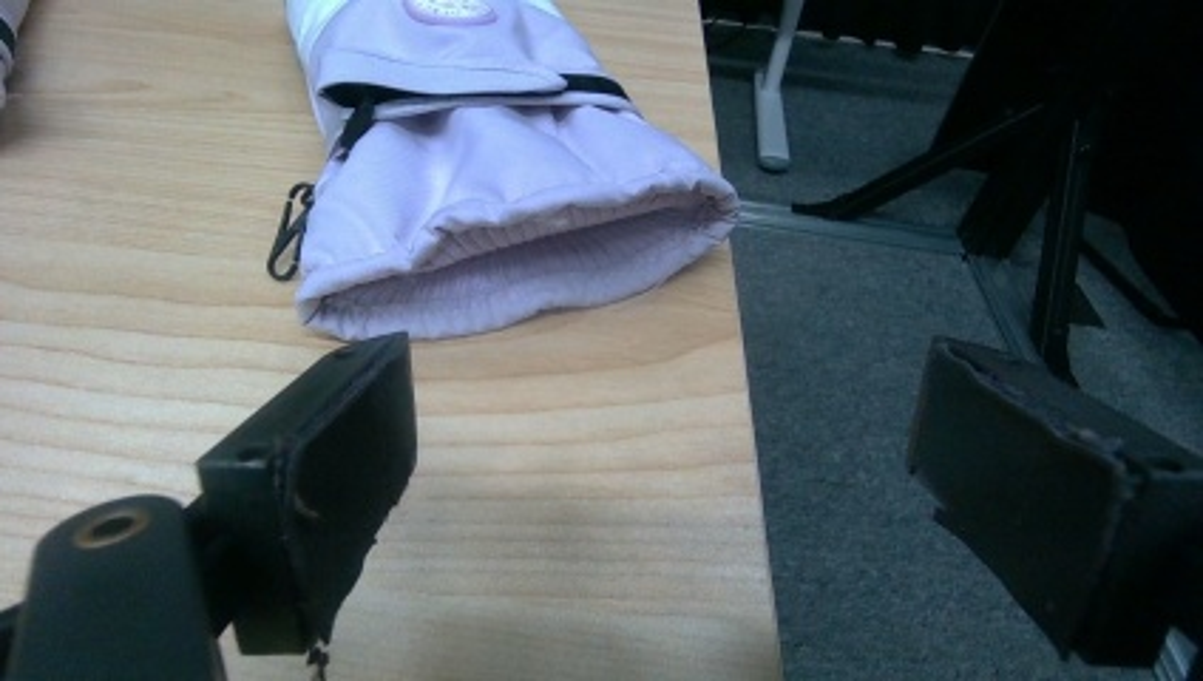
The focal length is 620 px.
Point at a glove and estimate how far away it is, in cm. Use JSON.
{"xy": [512, 205], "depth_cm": 14.4}
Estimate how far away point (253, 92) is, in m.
0.24
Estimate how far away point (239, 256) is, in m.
0.18
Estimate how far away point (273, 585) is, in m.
0.06
